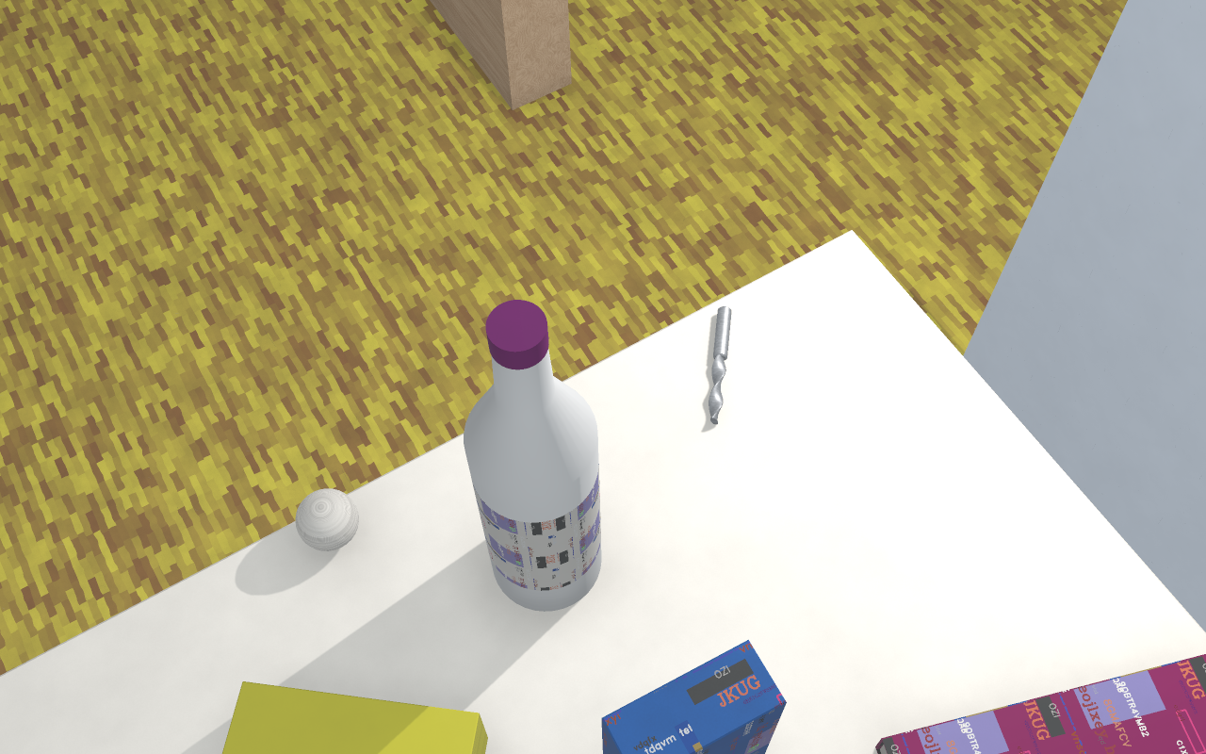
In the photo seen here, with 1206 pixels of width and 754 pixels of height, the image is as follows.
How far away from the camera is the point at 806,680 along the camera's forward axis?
82.2cm

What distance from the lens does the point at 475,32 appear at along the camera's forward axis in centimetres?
205.9

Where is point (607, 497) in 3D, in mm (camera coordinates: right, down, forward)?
(3, 86, 889)

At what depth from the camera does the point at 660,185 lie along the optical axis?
200.0 centimetres

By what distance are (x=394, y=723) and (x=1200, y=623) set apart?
0.911m

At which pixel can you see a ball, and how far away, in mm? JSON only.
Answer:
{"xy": [327, 519], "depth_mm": 839}

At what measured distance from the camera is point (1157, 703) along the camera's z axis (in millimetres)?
789

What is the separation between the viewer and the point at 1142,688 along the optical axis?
79.4 centimetres

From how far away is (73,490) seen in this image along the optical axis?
174.0 cm

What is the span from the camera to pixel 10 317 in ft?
6.186

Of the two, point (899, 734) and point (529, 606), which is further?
point (529, 606)

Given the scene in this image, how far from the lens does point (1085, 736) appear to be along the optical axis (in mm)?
779

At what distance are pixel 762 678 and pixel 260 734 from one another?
312 millimetres

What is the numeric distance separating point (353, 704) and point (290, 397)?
3.643 feet

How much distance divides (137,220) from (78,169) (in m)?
0.155

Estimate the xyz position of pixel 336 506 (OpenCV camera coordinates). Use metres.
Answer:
(-0.180, 0.087, 0.844)

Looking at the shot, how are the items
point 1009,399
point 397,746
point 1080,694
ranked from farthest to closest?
point 1009,399, point 1080,694, point 397,746
